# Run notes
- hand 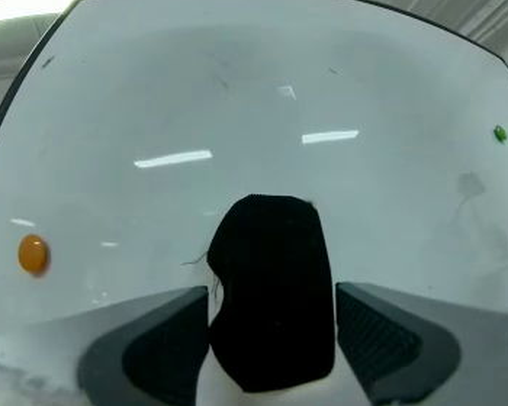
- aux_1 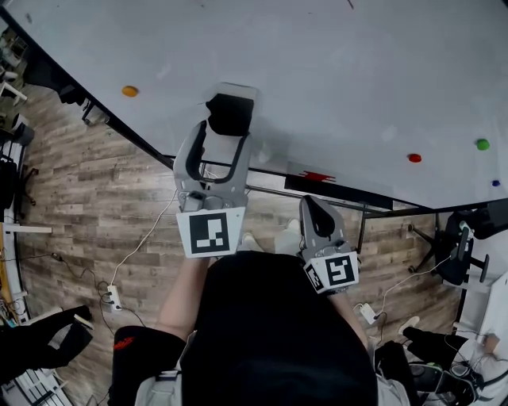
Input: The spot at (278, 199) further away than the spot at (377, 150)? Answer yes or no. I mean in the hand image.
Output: no
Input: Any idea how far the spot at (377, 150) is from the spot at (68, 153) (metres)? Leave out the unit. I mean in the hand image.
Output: 0.287
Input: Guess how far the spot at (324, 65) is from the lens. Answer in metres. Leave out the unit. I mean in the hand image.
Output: 0.214
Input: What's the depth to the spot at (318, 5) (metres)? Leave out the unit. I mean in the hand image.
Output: 0.262
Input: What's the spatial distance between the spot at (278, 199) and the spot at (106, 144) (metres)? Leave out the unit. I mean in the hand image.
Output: 0.153
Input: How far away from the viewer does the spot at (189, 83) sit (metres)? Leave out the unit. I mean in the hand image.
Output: 0.190
